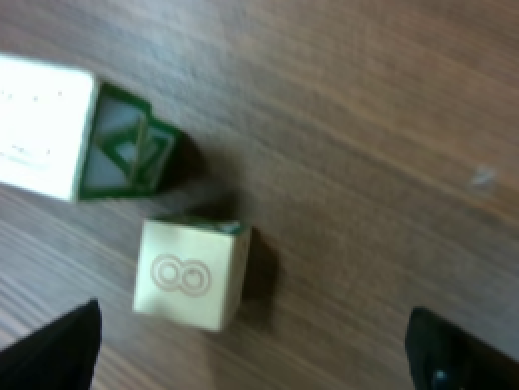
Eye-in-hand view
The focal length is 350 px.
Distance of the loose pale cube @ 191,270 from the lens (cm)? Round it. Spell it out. ten centimetres
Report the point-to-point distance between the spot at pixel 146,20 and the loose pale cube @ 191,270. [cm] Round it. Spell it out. ten centimetres
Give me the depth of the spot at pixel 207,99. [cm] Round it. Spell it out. fourteen centimetres
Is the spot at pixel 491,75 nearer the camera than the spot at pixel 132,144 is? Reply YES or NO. NO
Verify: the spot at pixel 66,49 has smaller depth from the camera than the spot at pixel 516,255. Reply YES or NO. NO
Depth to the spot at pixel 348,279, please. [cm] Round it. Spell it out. thirteen centimetres
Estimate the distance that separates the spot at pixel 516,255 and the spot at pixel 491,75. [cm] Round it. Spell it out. six centimetres
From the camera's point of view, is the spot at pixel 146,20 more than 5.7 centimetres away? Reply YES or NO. YES
